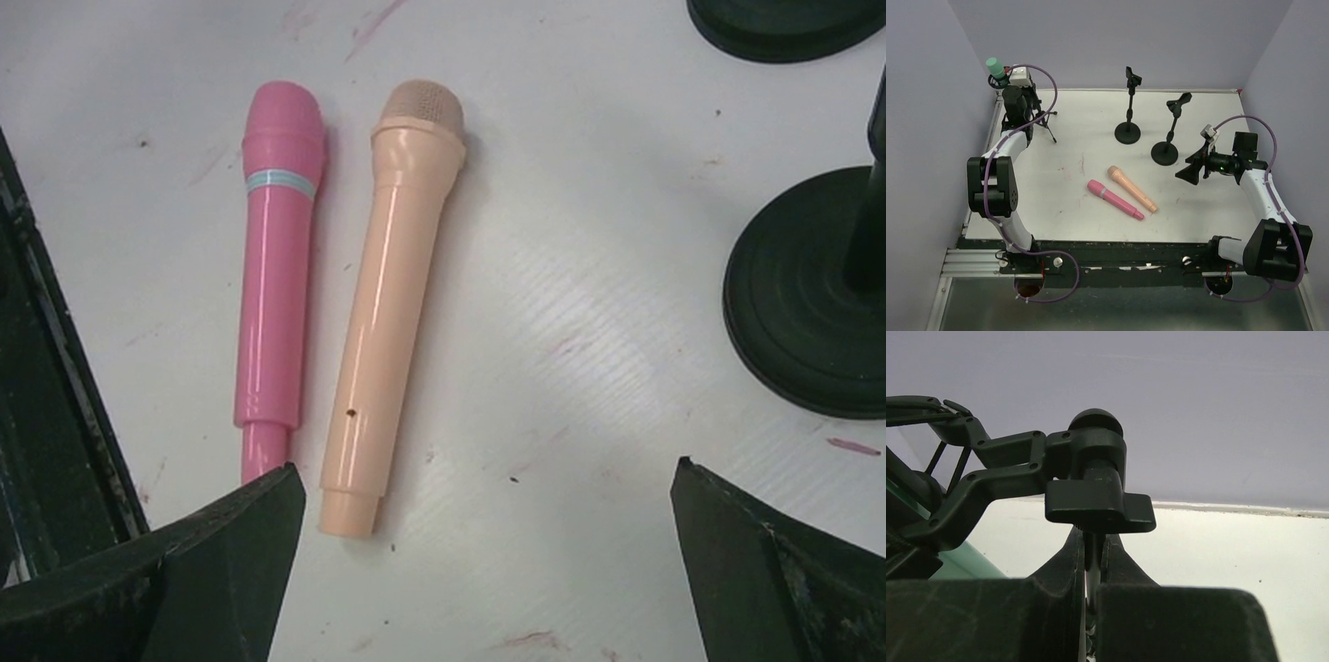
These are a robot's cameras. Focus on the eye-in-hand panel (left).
> how much do we shift the wrist sideways to center the fingers on the pink microphone at pixel (276,277)
Report lengths in metres.
left by 0.118 m
> how much do we shift the wrist sideways to center the fingers on the peach microphone at pixel (391,308)
Report lengths in metres.
left by 0.052 m
> What's the range from the camera to the peach microphone at pixel (391,308) in metres?
approx. 0.316 m
> Is the gripper going to be short of the pink microphone at pixel (276,277) even after moving 0.1 m in the direction it points?
yes
